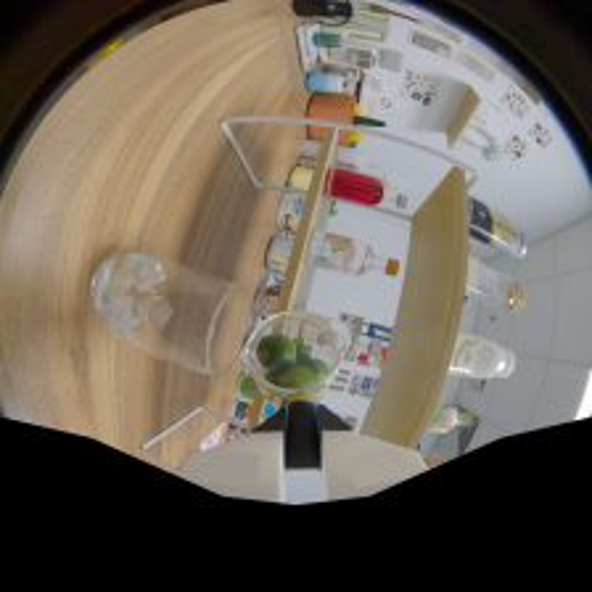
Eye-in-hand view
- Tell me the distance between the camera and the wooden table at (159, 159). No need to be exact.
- Roughly 0.17 m from the viewpoint.
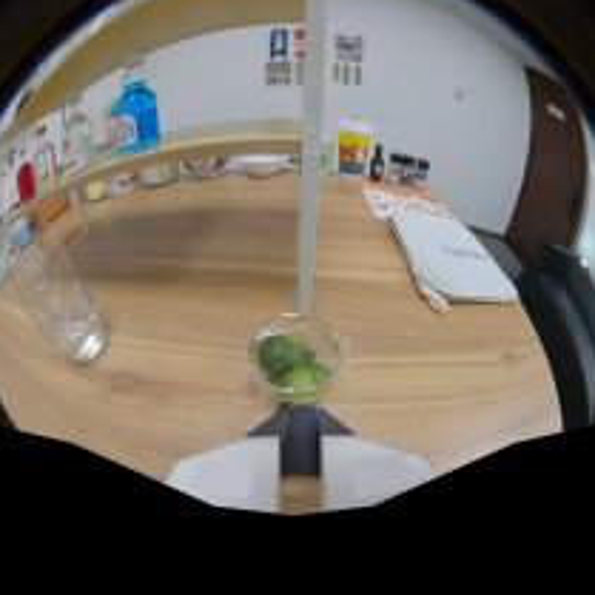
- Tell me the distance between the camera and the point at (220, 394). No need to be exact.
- Roughly 0.18 m from the viewpoint.
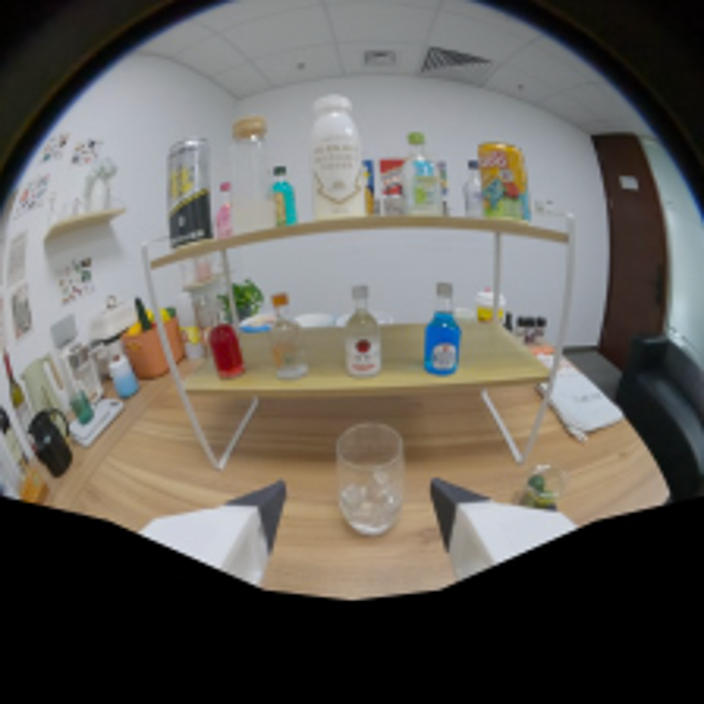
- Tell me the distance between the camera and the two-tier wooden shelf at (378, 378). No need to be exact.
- Roughly 0.30 m from the viewpoint.
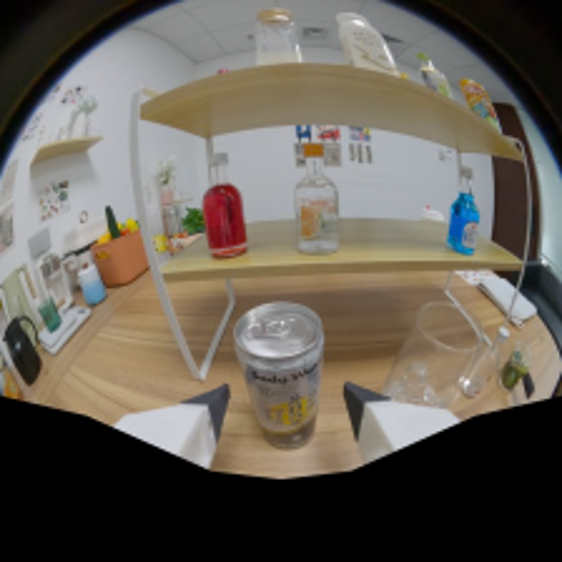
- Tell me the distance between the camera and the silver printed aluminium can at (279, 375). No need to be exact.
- Roughly 0.11 m from the viewpoint.
